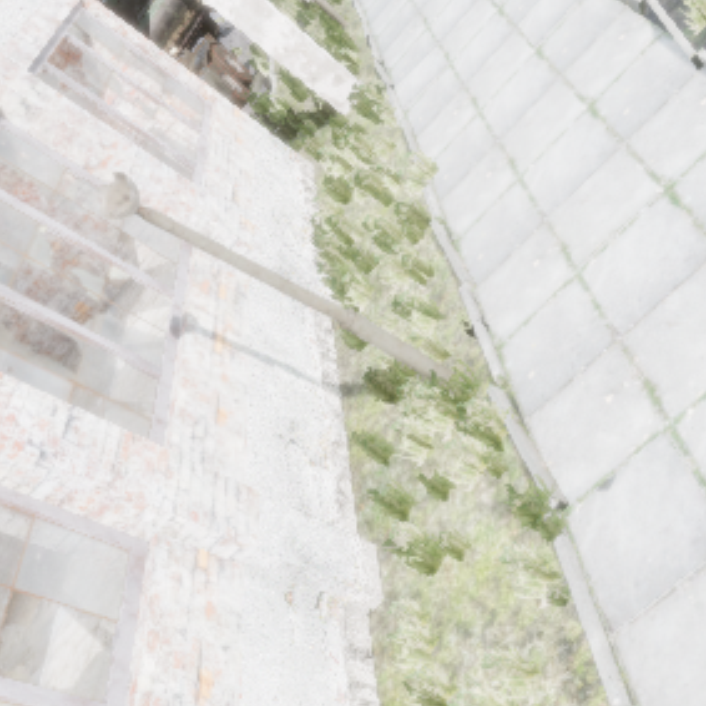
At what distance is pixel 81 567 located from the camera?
901cm

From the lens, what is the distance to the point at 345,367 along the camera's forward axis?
9242mm

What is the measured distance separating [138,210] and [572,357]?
3320mm

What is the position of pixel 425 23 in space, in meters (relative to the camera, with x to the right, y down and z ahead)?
(1.29, -5.48, 13.30)

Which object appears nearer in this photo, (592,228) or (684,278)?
(684,278)

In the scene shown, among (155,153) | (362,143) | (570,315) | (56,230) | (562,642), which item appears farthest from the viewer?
(155,153)

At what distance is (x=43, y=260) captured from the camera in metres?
14.6

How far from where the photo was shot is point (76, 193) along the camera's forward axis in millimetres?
9143

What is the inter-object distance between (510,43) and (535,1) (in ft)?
2.27

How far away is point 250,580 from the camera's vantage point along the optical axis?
608 cm

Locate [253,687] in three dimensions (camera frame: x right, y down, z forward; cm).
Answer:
(-60, 219, 540)

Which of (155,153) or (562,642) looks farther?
(155,153)

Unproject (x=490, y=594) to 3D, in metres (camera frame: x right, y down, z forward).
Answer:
(1.01, 1.73, 5.61)

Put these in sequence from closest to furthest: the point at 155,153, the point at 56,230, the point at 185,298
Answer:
1. the point at 56,230
2. the point at 185,298
3. the point at 155,153

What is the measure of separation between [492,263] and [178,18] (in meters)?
25.7

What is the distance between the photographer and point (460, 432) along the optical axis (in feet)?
20.3

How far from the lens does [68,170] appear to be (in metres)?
8.89

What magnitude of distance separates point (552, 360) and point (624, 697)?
9.15 feet

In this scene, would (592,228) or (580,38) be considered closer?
(592,228)

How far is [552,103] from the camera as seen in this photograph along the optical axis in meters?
8.48

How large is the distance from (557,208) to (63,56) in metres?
8.62

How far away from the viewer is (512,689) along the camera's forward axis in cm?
487

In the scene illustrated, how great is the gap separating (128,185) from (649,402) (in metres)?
3.72
